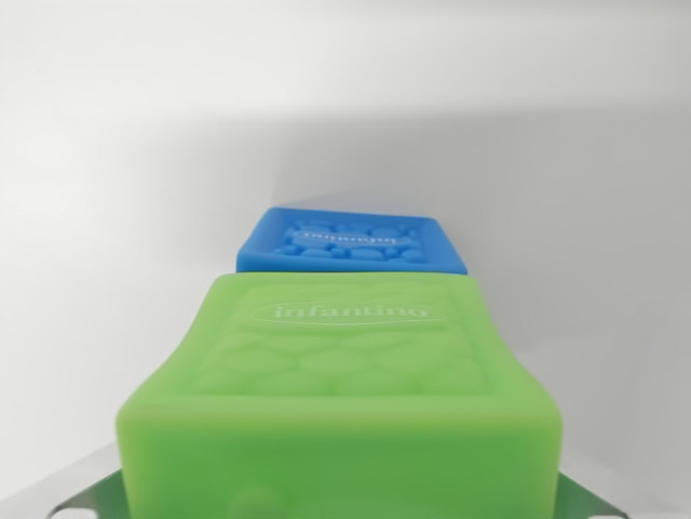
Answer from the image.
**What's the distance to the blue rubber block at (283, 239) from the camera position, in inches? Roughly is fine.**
approx. 6 inches

